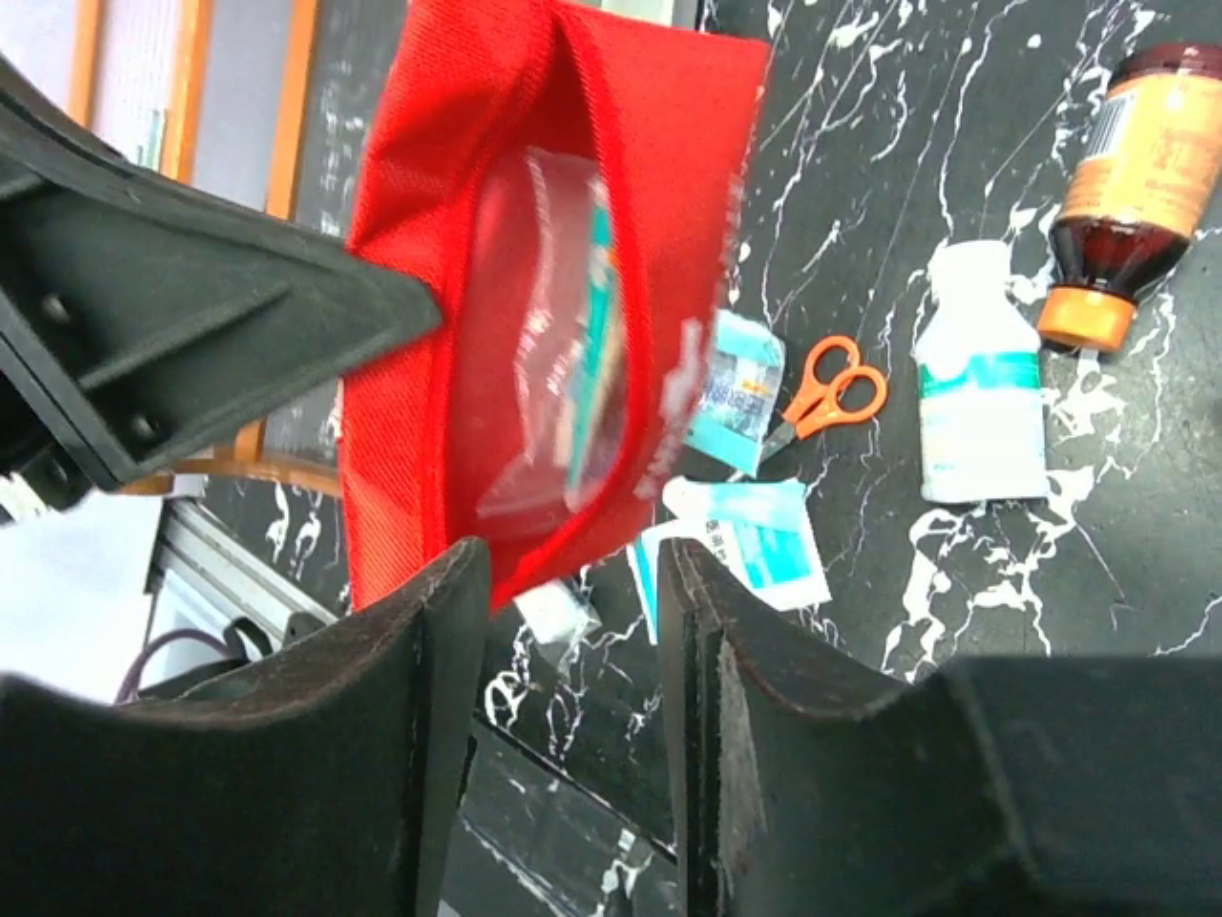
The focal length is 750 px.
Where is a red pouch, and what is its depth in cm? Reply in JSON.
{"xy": [493, 77], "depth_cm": 15.7}
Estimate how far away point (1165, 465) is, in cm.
28.0
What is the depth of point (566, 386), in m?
0.205
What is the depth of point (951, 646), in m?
0.318
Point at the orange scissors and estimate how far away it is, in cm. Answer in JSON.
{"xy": [812, 411], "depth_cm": 35.3}
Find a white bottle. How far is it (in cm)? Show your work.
Pixel: (978, 352)
Endpoints: (971, 243), (985, 499)
Size in pixels = sqrt((985 - 971)^2 + (499 - 243)^2) = 256 px
True size ≈ 9.9 cm
Distance = focal length * true size / size in pixels = 750 * 9.9 / 256 = 29.0 cm
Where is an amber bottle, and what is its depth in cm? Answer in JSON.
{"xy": [1148, 170], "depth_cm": 25.1}
